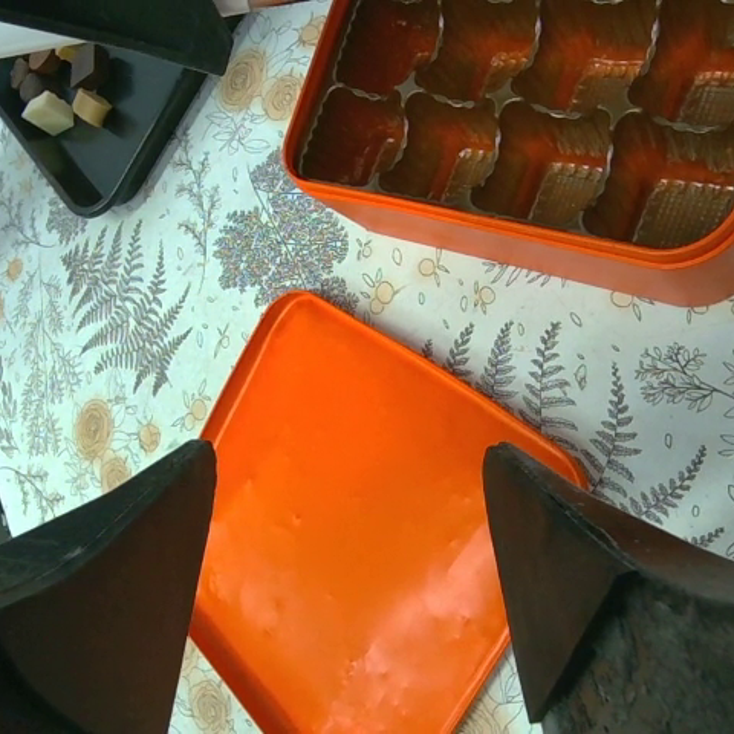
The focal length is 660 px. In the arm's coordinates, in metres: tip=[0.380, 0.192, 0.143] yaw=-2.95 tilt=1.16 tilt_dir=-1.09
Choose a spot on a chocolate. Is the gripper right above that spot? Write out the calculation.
Chocolate: pixel (90, 64)
Where the gripper would land: (543, 477)
Error right in the image ≈ -0.295 m
Error up in the image ≈ 0.292 m
Image right, in the arm's axes = (cos(yaw), sin(yaw)) = (cos(-2.95), sin(-2.95)) = (-0.982, -0.190)
Image up, in the arm's axes = (-sin(yaw), cos(yaw)) = (0.190, -0.982)
Move = error right × image right + error up × image up = -0.295 × (-0.982, -0.190) + 0.292 × (0.190, -0.982) = (0.345, -0.231) m
New position = tip + move = (0.380, 0.192) + (0.345, -0.231) = (0.725, -0.039) m
Length of the move = √(0.345² + (-0.231)²) = 0.415 m
Lined up (within 0.02 m)? 0.415 ≥ 0.02, so no
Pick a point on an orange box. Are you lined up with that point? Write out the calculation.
Orange box: pixel (716, 90)
Where the gripper would land: (543, 477)
Error right in the image ≈ 0.076 m
Error up in the image ≈ 0.138 m
Image right, in the arm's axes = (cos(yaw), sin(yaw)) = (cos(-2.95), sin(-2.95)) = (-0.982, -0.190)
Image up, in the arm's axes = (-sin(yaw), cos(yaw)) = (0.190, -0.982)
Move = error right × image right + error up × image up = 0.076 × (-0.982, -0.190) + 0.138 × (0.190, -0.982) = (-0.048, -0.150) m
New position = tip + move = (0.380, 0.192) + (-0.048, -0.150) = (0.332, 0.042) m
Length of the move = √((-0.048)² + (-0.150)²) = 0.157 m
Lined up (within 0.02 m)? 0.157 ≥ 0.02, so no
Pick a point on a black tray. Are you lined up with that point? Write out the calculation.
Black tray: pixel (95, 161)
Where the gripper would land: (543, 477)
Error right in the image ≈ -0.310 m
Error up in the image ≈ 0.231 m
Image right, in the arm's axes = (cos(yaw), sin(yaw)) = (cos(-2.95), sin(-2.95)) = (-0.982, -0.190)
Image up, in the arm's axes = (-sin(yaw), cos(yaw)) = (0.190, -0.982)
Move = error right × image right + error up × image up = -0.310 × (-0.982, -0.190) + 0.231 × (0.190, -0.982) = (0.348, -0.168) m
New position = tip + move = (0.380, 0.192) + (0.348, -0.168) = (0.728, 0.024) m
Length of the move = √(0.348² + (-0.168)²) = 0.386 m
Lined up (within 0.02 m)? 0.386 ≥ 0.02, so no
